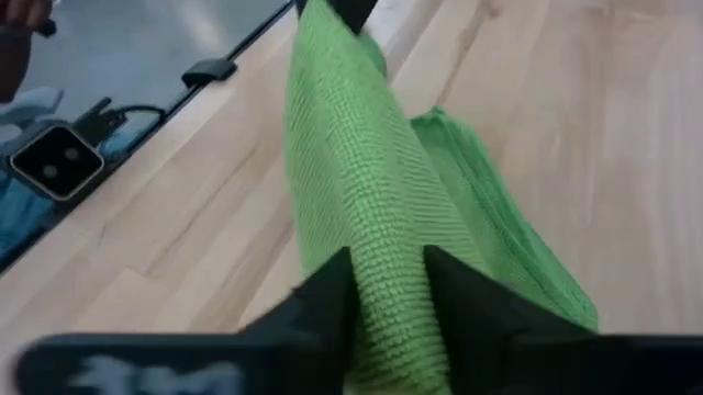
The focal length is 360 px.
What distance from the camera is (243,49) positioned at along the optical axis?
14.91 inches

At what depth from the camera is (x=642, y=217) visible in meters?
0.160

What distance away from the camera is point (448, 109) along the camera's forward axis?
0.239m

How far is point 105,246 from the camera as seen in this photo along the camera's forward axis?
23.0cm

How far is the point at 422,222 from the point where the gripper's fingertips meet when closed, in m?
0.016

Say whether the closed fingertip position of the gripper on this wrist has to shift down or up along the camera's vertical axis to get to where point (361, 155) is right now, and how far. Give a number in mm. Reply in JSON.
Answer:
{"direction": "up", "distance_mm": 31}

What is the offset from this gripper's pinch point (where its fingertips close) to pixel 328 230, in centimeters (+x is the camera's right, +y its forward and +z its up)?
(-1.8, 0.8, 0.8)

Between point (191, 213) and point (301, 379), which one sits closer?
point (301, 379)

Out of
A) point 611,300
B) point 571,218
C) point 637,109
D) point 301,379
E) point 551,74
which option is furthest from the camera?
point 551,74

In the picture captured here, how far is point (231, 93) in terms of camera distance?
1.062ft

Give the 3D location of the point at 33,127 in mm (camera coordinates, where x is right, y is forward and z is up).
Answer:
(-223, 246, 50)

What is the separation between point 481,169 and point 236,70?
0.269 m

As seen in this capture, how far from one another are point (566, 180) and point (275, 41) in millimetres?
314

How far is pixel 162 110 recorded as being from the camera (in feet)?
1.089

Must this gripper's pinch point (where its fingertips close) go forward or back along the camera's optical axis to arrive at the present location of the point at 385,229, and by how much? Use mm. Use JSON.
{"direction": "back", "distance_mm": 19}

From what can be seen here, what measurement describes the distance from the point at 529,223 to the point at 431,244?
8.6 cm

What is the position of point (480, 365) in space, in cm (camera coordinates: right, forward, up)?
(2.4, 6.7, -3.2)

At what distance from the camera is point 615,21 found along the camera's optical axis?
260 mm

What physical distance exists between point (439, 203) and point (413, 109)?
0.138m

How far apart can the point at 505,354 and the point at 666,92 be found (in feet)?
0.760

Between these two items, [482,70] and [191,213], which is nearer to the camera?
[191,213]

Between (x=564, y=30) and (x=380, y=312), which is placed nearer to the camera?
(x=380, y=312)

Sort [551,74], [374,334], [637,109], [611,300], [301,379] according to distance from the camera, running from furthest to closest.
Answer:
1. [551,74]
2. [637,109]
3. [611,300]
4. [374,334]
5. [301,379]

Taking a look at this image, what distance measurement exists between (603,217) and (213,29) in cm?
45.6

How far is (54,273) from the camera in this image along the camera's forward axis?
0.738ft

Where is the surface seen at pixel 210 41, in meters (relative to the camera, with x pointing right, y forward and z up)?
(-0.167, 0.417, 0.187)

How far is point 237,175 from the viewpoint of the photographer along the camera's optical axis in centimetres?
24.6
